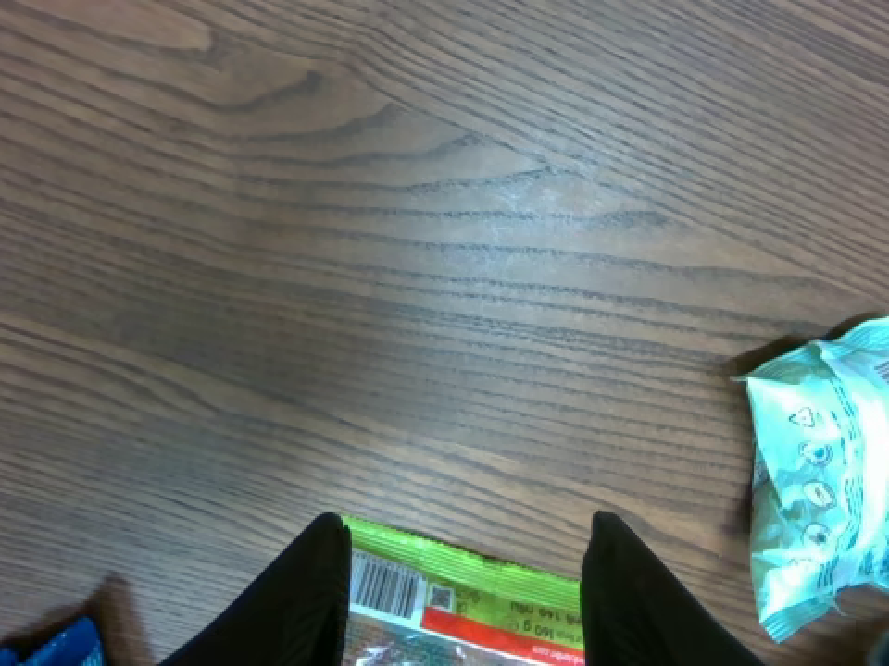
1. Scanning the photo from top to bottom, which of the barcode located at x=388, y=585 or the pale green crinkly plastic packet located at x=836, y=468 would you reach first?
The pale green crinkly plastic packet
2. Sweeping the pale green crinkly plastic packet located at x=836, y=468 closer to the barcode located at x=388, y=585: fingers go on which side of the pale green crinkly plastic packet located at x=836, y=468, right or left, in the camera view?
Right
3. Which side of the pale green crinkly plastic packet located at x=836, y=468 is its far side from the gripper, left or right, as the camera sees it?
Right
